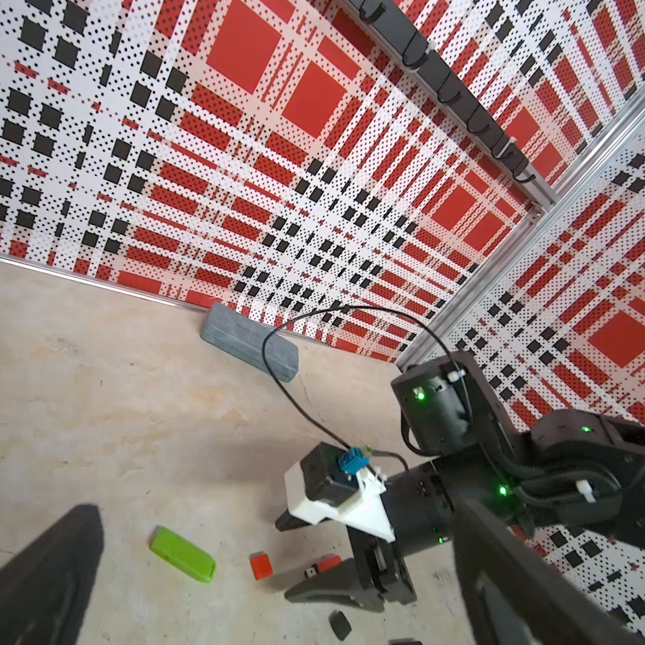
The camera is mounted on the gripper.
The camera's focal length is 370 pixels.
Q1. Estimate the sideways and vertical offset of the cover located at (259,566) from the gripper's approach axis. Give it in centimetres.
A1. The gripper should go 1.4 cm left and 26.7 cm down.

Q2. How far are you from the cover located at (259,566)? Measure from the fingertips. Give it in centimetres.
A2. The gap is 30.5 cm.

